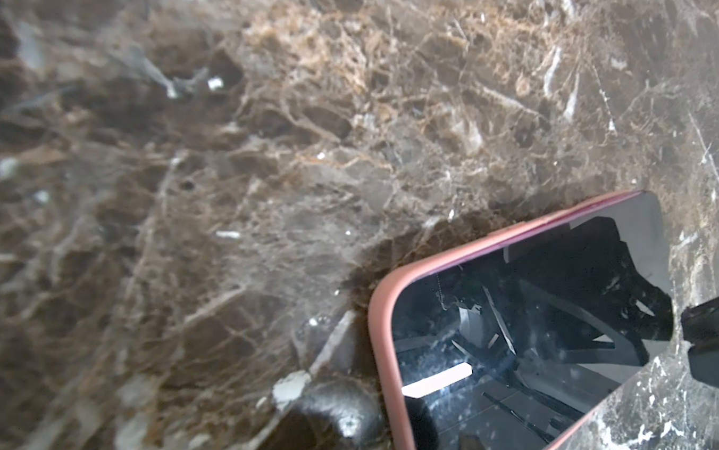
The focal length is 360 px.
### Which sits closer to the camera, the spot at pixel column 70, row 245 or the spot at pixel column 362, row 228, in this frame?
The spot at pixel column 70, row 245 sits closer.

### Which sits closer to the camera, the spot at pixel column 644, row 173 or the spot at pixel column 291, row 238, in this frame?
The spot at pixel column 291, row 238 sits closer.

### Does the spot at pixel column 283, row 218 lie beyond 20 cm of the camera? Answer yes or no.
no

### what is distance of the spot at pixel column 300, row 73 to the camera
9.9 cm from the camera.

### What is the Euclidean distance between the spot at pixel column 291, row 238 and the spot at pixel column 362, row 228?
Approximately 2.0 cm.

